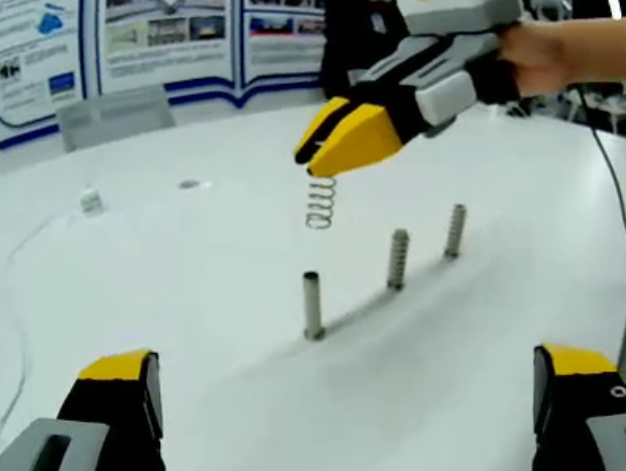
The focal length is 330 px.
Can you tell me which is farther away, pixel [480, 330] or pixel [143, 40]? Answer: Comparing pixel [143, 40] and pixel [480, 330], the more distant object is pixel [143, 40].
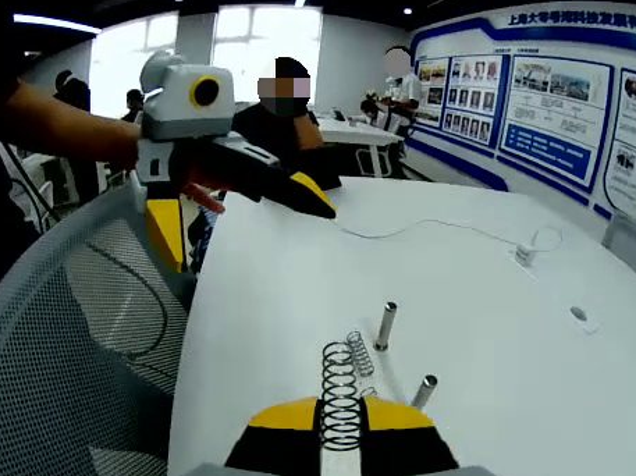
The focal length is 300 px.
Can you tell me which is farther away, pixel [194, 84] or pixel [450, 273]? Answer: Comparing pixel [450, 273] and pixel [194, 84], the more distant object is pixel [450, 273].
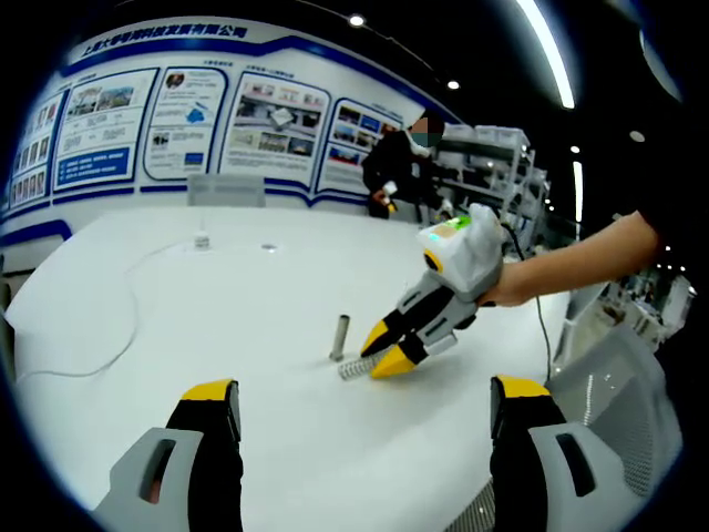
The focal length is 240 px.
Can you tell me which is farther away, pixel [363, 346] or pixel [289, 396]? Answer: Comparing pixel [289, 396] and pixel [363, 346], the more distant object is pixel [363, 346].
